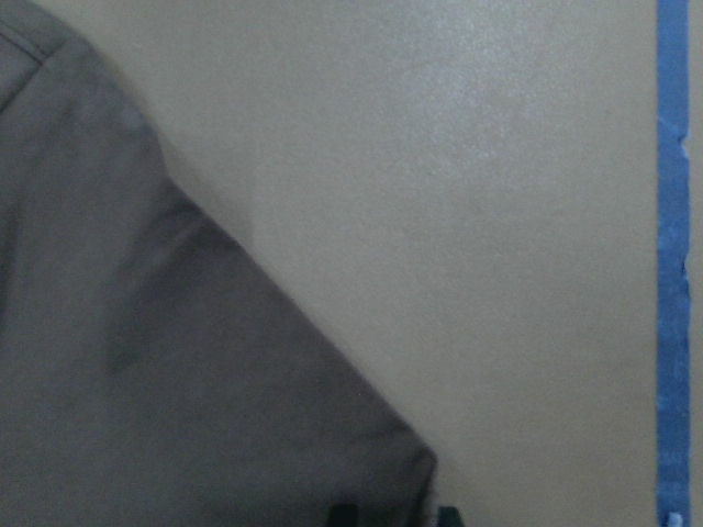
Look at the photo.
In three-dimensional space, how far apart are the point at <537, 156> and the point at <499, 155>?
Somewhere around 1.2 cm.
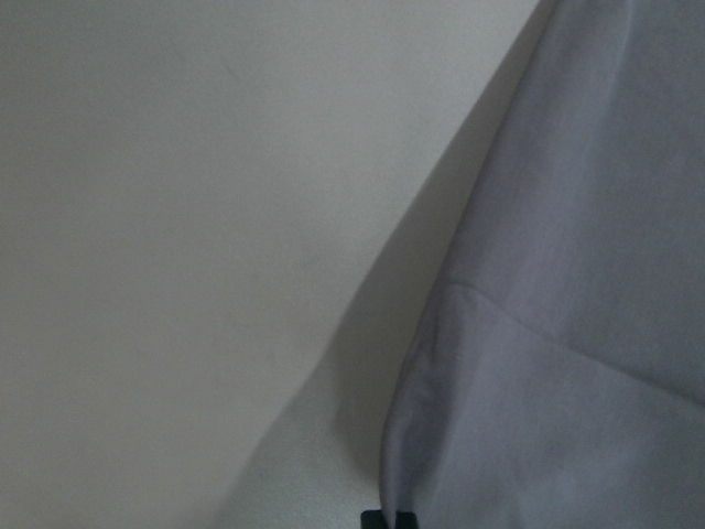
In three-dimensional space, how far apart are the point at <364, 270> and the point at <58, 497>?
Somewhere around 14.2 cm.
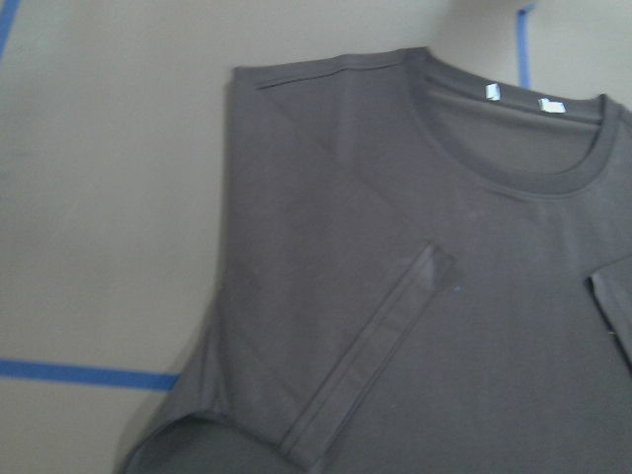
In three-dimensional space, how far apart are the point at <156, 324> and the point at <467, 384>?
Somewhere around 20.2 cm.
